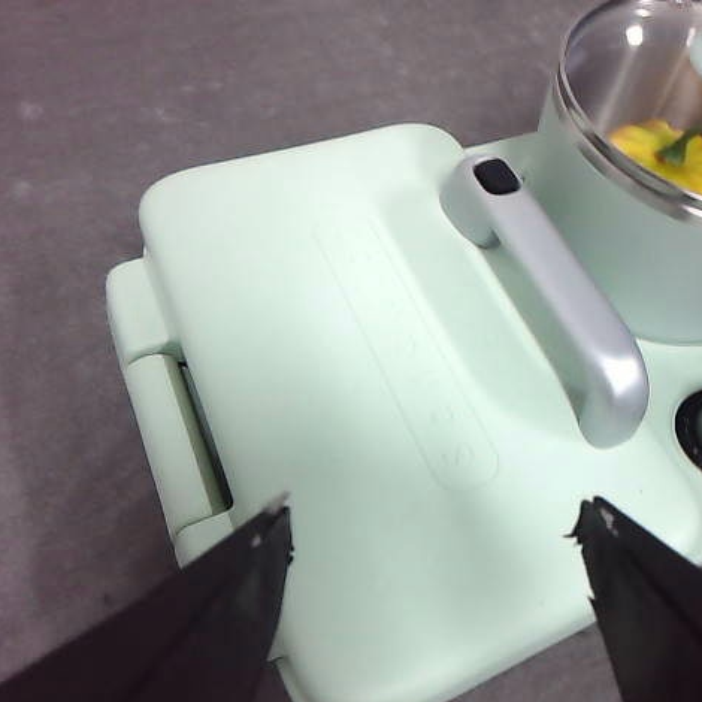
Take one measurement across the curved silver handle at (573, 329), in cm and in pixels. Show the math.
Real size ≈ 13.7 cm
Endpoints: (465, 157), (635, 429)
Size in pixels = sqrt((635 - 465)^2 + (429 - 157)^2) = 321 px
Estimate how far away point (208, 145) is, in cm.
45.1
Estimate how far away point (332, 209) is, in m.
0.32
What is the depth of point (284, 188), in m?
0.32
